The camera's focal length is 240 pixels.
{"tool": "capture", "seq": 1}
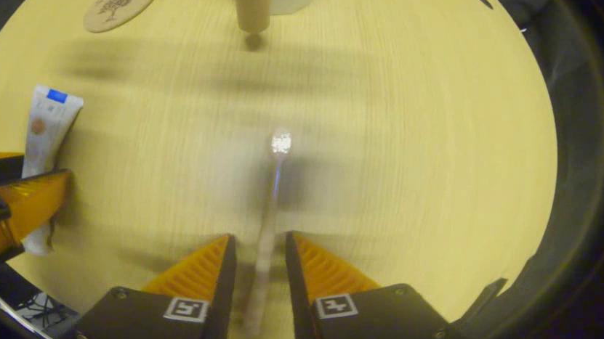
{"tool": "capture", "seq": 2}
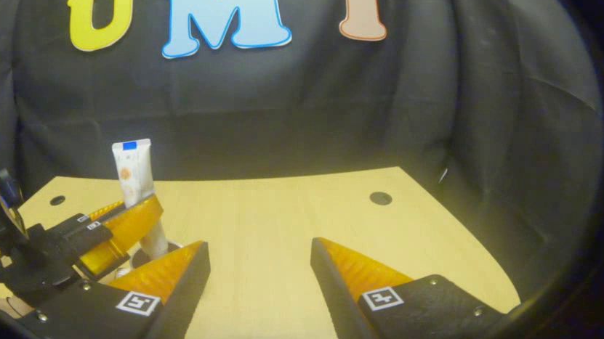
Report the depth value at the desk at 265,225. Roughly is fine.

roughly 0.44 m

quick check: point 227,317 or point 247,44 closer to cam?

point 227,317

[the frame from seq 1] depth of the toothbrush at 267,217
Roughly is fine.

roughly 0.15 m

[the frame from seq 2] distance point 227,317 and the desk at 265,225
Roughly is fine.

roughly 0.22 m

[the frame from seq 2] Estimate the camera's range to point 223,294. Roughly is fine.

roughly 0.28 m

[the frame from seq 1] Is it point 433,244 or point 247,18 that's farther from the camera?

point 433,244

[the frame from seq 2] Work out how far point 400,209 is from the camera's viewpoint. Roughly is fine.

roughly 0.49 m

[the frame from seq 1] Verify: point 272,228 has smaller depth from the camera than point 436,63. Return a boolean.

true

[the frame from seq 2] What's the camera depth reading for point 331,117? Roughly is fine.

roughly 0.65 m

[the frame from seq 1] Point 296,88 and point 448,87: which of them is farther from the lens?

point 448,87

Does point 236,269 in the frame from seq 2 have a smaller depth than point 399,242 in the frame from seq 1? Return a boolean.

false

